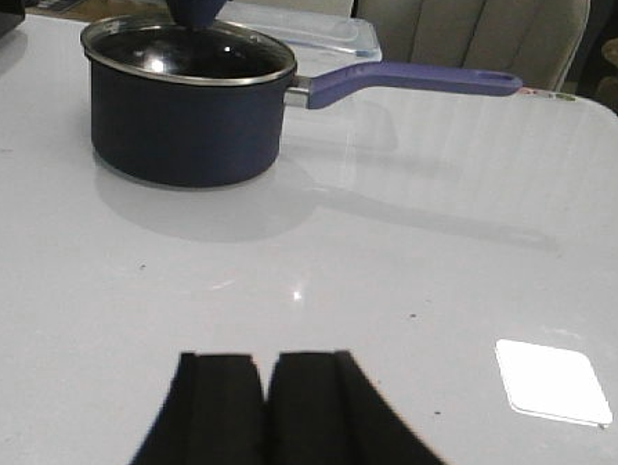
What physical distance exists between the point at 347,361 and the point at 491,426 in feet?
0.92

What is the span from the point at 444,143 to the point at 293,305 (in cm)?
34.0

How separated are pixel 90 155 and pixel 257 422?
502 mm

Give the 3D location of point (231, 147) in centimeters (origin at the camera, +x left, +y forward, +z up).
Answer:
(6.0, 52.2, 6.6)

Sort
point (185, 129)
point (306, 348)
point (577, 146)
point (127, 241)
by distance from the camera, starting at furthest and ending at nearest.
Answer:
point (577, 146) > point (185, 129) > point (127, 241) > point (306, 348)

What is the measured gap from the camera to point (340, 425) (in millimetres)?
97

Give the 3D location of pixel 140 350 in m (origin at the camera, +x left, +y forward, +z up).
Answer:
(0.092, 0.367, -0.065)

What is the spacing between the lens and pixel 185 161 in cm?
51.4

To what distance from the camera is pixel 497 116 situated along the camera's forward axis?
80.1 cm

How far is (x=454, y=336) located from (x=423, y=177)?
227 mm

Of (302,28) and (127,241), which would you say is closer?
(127,241)

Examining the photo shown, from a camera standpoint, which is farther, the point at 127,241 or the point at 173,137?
the point at 173,137

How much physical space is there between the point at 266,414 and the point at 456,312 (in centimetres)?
36.8

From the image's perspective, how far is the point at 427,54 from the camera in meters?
1.64

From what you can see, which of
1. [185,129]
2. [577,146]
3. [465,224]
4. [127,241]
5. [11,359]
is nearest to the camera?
[11,359]

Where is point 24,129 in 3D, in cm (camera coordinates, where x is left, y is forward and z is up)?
(24.8, 57.5, 9.0)

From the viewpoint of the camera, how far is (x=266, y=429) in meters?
0.10

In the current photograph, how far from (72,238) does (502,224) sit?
0.34 m

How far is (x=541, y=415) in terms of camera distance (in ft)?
1.25

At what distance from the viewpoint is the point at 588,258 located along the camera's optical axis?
54.4 cm

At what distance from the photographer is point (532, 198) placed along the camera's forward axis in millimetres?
620

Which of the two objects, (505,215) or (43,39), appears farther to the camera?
(43,39)

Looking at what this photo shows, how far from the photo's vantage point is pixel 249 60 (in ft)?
1.84
